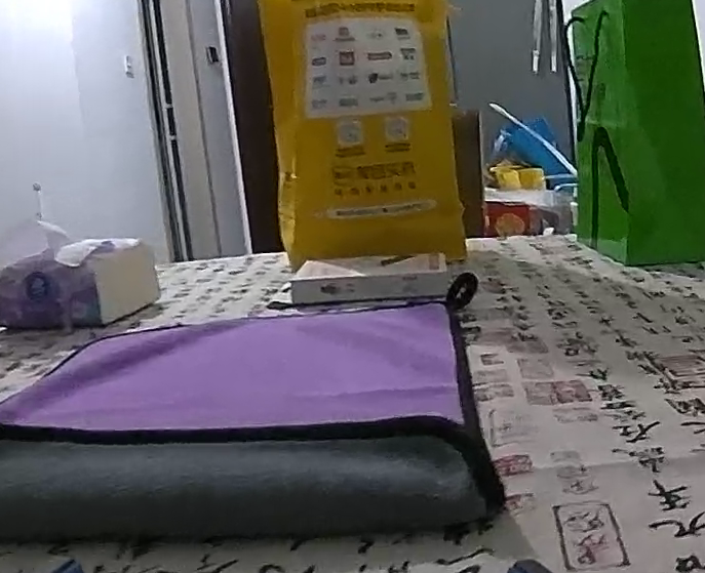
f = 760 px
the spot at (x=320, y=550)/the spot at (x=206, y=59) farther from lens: The spot at (x=206, y=59)
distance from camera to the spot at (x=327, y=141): 711 millimeters
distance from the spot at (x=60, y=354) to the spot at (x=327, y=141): 313 millimeters
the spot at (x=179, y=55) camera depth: 4249 millimeters
